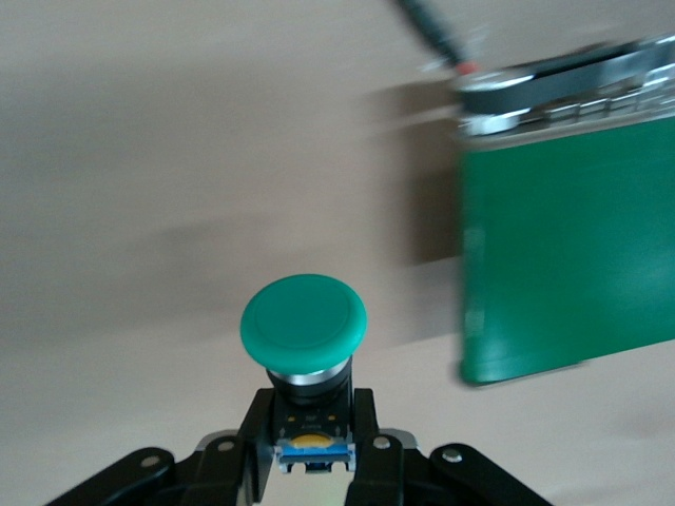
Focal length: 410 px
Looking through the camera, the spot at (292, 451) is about 14.2 centimeters away.
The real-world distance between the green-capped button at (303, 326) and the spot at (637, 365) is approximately 40.9 centimeters.
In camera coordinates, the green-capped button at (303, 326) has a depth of 12.0 centimeters.
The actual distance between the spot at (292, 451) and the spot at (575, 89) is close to 18.7 centimeters.
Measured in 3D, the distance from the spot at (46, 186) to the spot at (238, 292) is 12.1 centimeters.
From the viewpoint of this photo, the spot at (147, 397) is 30.3 centimeters away.
